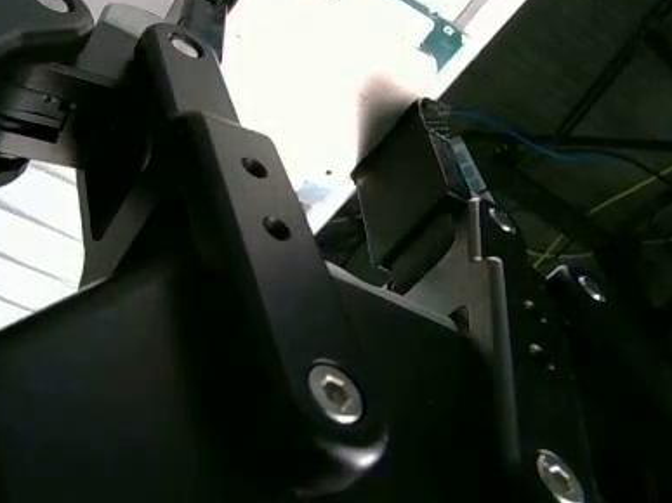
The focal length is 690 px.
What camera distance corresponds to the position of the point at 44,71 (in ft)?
0.32

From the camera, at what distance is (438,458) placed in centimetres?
8.3

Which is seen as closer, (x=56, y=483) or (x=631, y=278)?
(x=56, y=483)

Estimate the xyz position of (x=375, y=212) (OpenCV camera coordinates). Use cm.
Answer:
(0.9, -0.9, 16.0)

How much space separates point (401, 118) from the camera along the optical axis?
16.2 centimetres

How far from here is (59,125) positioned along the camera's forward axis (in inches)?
4.23

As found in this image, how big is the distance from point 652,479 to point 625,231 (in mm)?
1579

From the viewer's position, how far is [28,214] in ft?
1.31

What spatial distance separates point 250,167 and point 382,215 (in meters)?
0.07

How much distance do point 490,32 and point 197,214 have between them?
0.945ft

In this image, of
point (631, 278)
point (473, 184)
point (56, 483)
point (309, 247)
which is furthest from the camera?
point (631, 278)

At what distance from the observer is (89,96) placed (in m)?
0.10

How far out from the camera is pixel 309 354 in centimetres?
7.2

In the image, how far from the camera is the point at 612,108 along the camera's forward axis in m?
1.34

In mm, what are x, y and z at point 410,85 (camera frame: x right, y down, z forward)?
(17, -37, 157)

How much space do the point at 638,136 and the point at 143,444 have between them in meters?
1.47

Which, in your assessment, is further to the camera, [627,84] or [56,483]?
[627,84]

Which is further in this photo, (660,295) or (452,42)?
(660,295)

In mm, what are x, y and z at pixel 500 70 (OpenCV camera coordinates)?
(292, -326, 1262)

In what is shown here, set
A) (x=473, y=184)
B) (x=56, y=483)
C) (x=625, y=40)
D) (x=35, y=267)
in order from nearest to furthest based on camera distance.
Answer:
(x=56, y=483), (x=473, y=184), (x=35, y=267), (x=625, y=40)

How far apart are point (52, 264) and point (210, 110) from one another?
37.1cm

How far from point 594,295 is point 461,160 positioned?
0.04m

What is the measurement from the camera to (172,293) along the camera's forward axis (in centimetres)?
7.9
